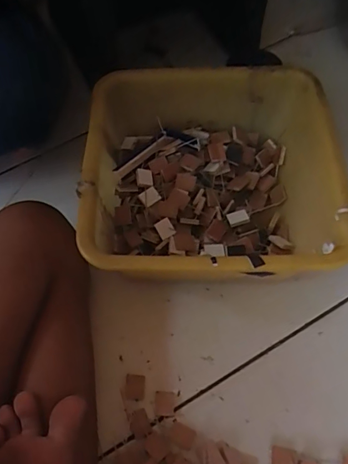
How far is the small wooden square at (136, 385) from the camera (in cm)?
46.0
